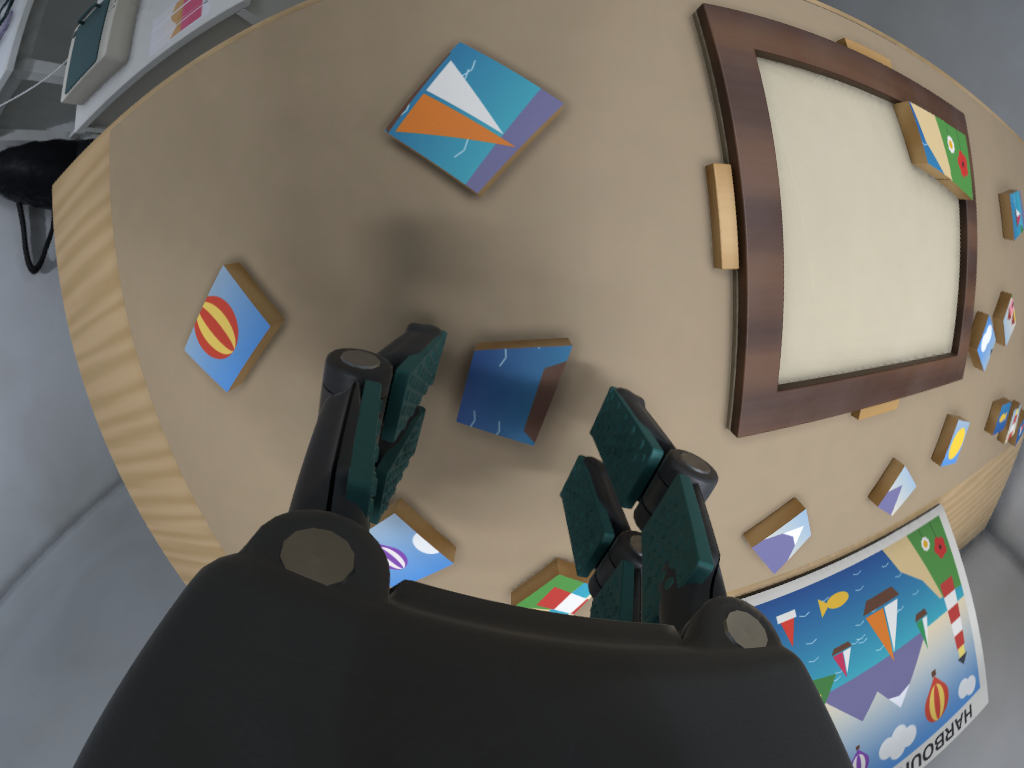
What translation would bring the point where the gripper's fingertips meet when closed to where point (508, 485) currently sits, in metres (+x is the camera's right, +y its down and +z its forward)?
(0.000, 0.036, 0.077)

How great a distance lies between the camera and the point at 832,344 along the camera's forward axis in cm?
17.1

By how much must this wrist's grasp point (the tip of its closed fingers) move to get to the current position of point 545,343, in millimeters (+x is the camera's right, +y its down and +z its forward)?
(16, -36, 39)

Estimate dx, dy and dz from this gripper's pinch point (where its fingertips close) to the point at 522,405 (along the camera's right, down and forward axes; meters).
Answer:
(0.006, -0.009, 0.043)

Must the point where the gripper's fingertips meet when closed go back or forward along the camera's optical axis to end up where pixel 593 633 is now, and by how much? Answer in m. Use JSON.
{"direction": "back", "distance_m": 0.088}

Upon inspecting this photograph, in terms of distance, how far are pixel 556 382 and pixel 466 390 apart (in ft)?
0.128

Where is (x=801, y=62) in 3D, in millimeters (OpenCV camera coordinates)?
(148, -165, 110)

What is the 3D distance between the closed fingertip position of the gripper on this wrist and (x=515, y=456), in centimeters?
7.3

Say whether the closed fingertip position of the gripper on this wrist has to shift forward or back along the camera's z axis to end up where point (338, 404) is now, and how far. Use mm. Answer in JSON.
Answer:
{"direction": "back", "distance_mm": 56}

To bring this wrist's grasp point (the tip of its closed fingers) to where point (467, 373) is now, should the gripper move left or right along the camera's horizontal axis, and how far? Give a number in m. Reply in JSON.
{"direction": "left", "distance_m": 0.020}

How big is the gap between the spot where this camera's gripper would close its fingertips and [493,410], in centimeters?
4.5

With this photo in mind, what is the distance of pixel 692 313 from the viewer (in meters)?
0.172

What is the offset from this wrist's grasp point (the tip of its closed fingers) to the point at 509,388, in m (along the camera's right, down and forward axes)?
(0.000, -0.017, 0.041)

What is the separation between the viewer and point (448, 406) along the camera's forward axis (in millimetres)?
189

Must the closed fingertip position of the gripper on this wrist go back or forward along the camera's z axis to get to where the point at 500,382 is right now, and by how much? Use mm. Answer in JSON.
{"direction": "forward", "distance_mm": 40}

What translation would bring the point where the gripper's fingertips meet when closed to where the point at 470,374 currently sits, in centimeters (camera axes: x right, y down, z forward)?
(-1.6, -2.3, 3.8)

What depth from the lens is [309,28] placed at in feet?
0.388

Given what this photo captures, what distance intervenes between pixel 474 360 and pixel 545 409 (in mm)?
38

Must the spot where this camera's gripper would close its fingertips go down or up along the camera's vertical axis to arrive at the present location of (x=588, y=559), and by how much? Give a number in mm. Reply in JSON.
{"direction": "down", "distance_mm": 35}

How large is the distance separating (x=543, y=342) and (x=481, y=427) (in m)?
0.047
